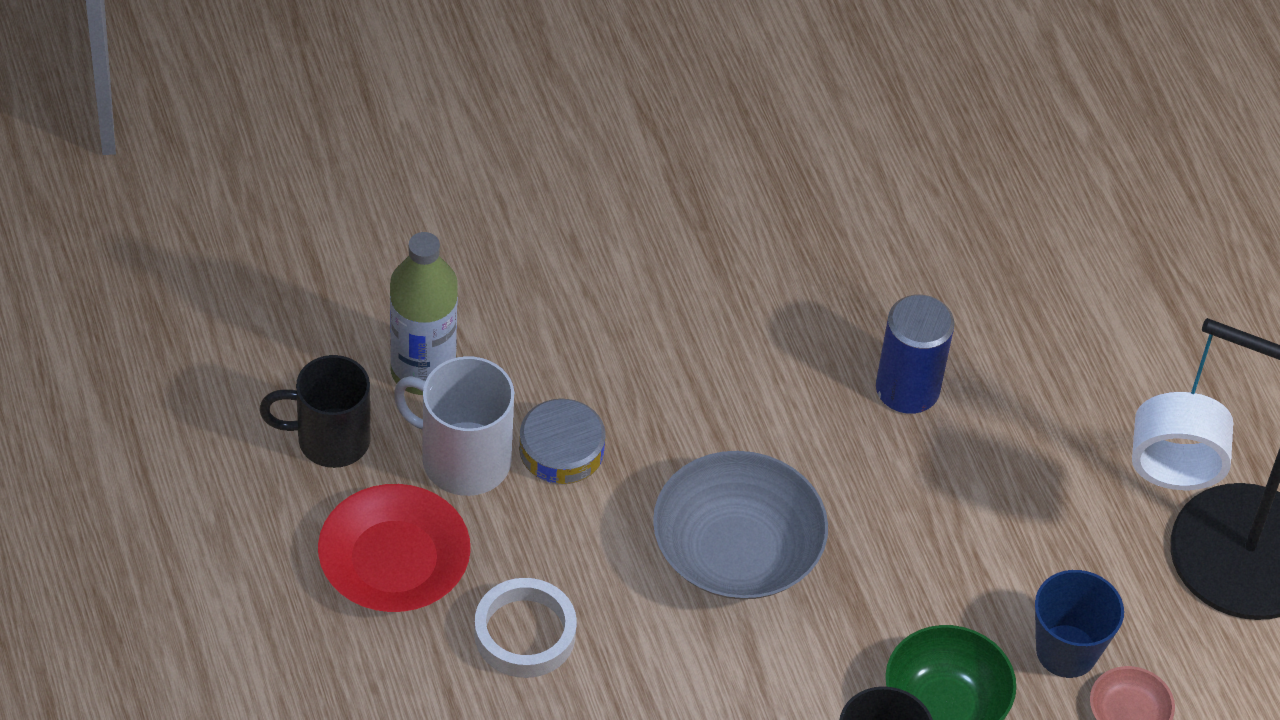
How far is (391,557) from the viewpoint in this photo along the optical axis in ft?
11.315

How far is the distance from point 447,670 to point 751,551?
1.070 ft

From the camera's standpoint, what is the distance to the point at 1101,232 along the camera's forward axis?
12.264ft

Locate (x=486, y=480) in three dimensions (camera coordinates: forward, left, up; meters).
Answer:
(3.487, 0.151, -0.119)

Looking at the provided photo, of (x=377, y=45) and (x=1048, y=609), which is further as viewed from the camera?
(x=377, y=45)

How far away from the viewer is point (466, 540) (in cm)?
344.6

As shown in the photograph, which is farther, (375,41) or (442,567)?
(375,41)

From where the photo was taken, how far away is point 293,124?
376.4 centimetres

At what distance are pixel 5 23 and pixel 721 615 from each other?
1.052 m

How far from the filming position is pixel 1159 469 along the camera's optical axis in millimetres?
3360

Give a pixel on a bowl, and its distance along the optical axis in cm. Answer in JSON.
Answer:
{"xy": [740, 524], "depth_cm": 349.4}

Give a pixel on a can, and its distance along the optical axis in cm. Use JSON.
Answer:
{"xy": [562, 441], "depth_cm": 350.2}

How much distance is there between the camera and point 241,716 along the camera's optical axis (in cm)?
334.1

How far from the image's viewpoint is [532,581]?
3.418m

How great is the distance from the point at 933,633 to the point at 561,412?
43.5 centimetres

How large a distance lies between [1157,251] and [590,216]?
0.598 m

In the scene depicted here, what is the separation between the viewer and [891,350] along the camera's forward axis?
3519mm

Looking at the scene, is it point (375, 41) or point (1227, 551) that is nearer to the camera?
point (1227, 551)

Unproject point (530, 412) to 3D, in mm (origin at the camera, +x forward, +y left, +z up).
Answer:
(3522, 109, -52)
